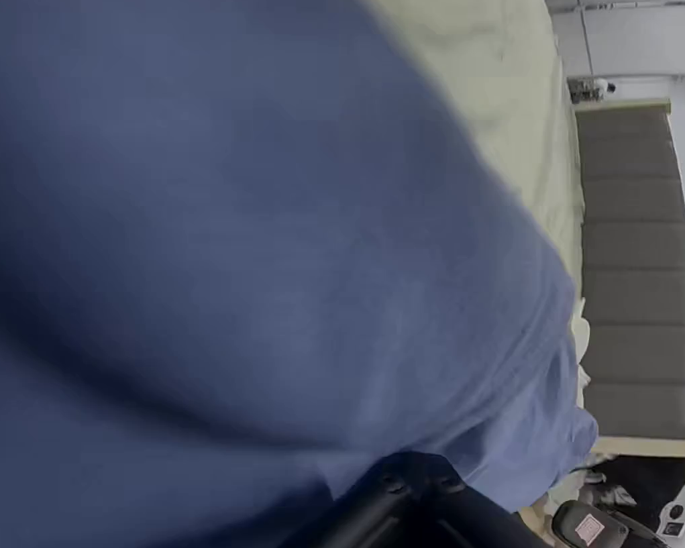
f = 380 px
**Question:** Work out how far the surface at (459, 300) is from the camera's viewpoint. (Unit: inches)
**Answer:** 5.0 in

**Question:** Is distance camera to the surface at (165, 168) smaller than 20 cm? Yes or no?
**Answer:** yes

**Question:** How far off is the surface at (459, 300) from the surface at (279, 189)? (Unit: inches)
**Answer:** 2.9 in

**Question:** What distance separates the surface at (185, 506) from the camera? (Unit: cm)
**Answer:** 7.4 cm

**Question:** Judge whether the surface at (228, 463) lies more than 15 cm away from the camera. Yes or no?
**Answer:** no

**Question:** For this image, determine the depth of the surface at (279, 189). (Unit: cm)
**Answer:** 9.2 cm

